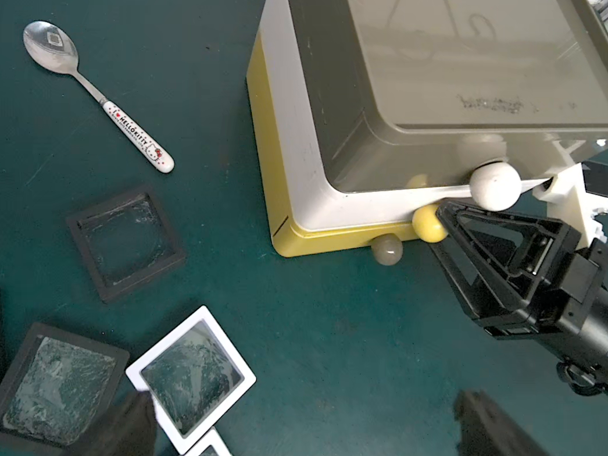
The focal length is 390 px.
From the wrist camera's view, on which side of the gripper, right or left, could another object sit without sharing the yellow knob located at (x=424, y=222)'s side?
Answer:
left
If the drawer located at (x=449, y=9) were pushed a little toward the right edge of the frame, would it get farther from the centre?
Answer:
yes
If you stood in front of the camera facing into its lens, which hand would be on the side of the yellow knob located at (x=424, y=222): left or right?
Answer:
left
